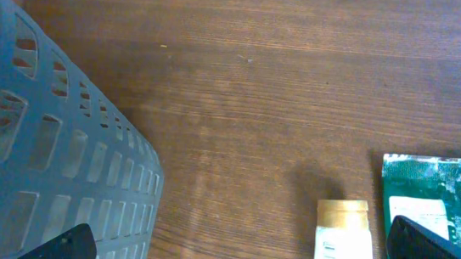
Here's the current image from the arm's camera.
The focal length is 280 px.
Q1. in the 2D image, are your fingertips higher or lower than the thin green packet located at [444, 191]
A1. lower

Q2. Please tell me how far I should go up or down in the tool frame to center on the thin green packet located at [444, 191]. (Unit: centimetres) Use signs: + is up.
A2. -9.7

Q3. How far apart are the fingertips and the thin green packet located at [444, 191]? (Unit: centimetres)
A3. 28.3

